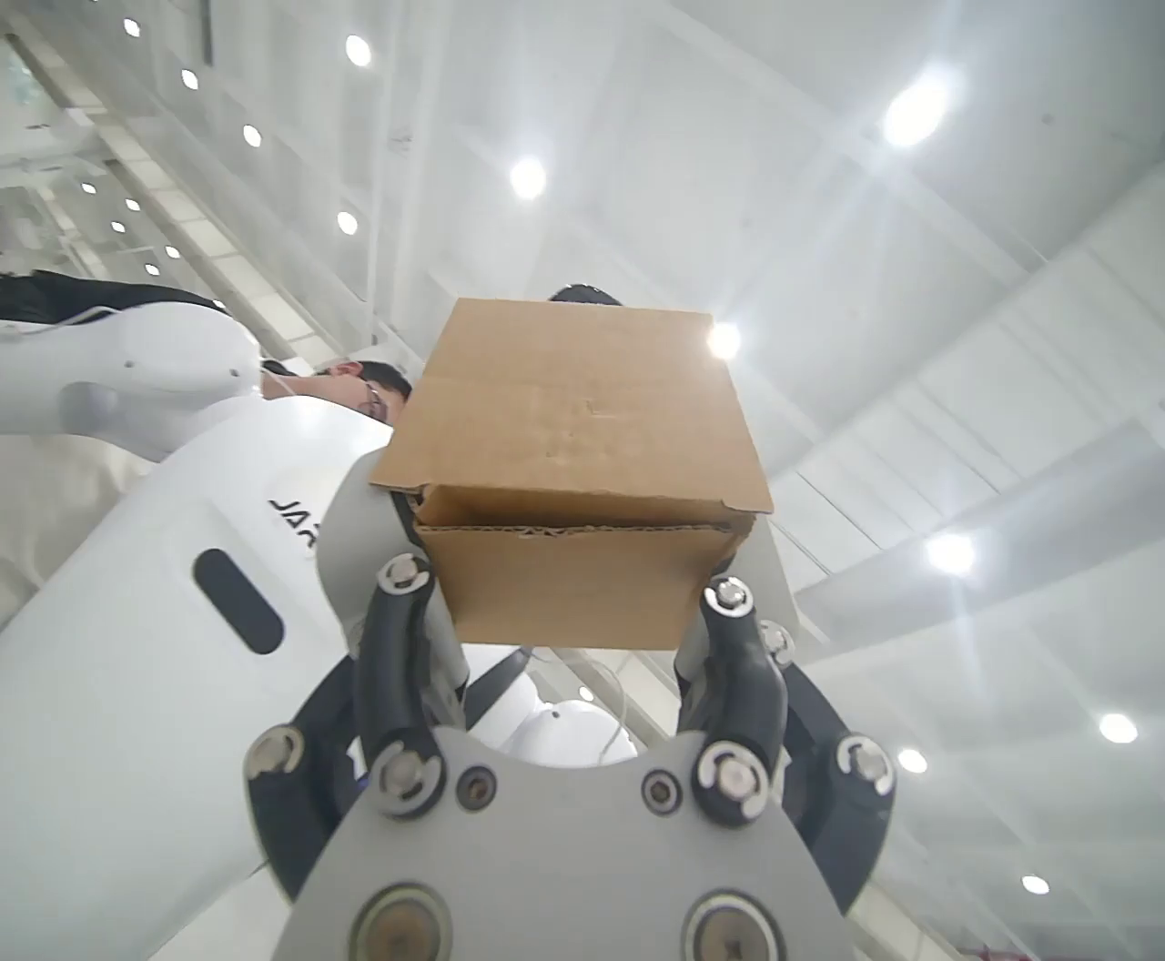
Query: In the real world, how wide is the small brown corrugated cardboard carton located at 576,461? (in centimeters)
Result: around 8.5 cm
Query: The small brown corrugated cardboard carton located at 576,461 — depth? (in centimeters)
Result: around 9.5 cm
